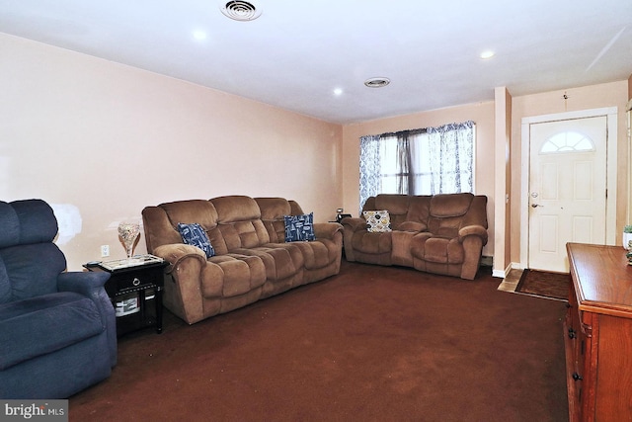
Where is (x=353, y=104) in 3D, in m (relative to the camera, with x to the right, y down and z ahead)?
(0.53, -1.53, 4.83)

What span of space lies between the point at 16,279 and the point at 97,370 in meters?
0.81

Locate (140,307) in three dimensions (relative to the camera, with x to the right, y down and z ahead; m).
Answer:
(-1.49, 0.82, 2.86)

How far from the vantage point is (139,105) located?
3391 millimetres

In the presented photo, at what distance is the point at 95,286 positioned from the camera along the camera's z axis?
81.8 inches

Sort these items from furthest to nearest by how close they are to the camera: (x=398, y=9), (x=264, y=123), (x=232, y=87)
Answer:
1. (x=264, y=123)
2. (x=232, y=87)
3. (x=398, y=9)

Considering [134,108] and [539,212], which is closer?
[134,108]

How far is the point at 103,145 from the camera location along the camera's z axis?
3.13 meters

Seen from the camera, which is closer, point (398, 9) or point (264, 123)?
point (398, 9)

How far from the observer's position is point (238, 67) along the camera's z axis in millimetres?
3357

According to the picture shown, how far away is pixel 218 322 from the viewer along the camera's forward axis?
2939mm

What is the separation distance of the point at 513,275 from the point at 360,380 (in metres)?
3.31

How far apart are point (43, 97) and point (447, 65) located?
3.66 m

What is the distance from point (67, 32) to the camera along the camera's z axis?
2.59 meters

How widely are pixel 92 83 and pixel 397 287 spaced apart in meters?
3.73

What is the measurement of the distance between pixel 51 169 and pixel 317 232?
9.26ft

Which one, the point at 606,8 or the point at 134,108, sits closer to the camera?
the point at 606,8

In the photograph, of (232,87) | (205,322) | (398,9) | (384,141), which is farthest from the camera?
(384,141)

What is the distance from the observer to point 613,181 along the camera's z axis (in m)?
4.06

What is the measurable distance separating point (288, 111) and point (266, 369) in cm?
394

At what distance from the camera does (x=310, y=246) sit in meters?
3.99

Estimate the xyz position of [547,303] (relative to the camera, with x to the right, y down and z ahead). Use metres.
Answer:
(2.29, 0.92, 3.33)

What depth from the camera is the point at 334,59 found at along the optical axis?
3180 mm
